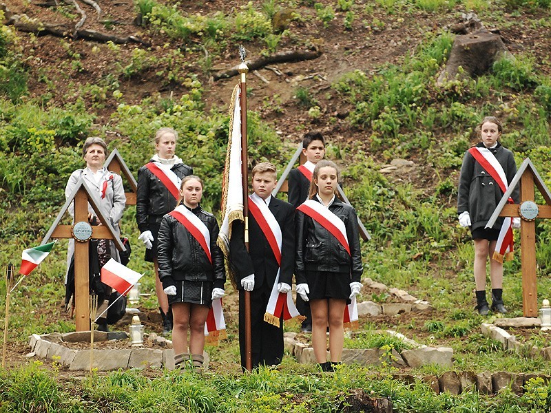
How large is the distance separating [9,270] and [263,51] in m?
20.5

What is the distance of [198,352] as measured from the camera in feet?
51.0

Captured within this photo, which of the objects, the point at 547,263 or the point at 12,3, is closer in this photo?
the point at 547,263

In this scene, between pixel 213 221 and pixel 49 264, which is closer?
pixel 213 221

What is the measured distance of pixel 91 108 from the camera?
104ft

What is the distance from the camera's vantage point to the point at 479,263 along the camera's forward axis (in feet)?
65.3

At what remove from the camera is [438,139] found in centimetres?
3000

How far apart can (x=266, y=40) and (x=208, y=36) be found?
127 centimetres

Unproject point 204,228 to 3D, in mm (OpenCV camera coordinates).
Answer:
(-604, 184, 15391)

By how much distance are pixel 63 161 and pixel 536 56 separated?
992cm

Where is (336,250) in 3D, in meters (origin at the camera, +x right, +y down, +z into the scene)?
(0.50, 0.36, 14.99)

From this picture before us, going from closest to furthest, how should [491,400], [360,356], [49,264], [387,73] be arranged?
1. [491,400]
2. [360,356]
3. [49,264]
4. [387,73]

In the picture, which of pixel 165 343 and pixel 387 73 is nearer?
pixel 165 343

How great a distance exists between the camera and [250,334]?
49.1 ft

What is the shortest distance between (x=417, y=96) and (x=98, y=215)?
550 inches

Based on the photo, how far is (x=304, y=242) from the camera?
49.9 feet

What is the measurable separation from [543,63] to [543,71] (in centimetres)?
41

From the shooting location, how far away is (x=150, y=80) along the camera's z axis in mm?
33250

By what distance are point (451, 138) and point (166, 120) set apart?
4726 mm

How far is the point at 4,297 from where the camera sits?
2175cm

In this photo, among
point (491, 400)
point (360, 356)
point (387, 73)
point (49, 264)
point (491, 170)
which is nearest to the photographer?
point (491, 400)

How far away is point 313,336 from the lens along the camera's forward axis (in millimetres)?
15094

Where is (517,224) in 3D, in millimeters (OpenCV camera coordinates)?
(2643, 192, 19812)
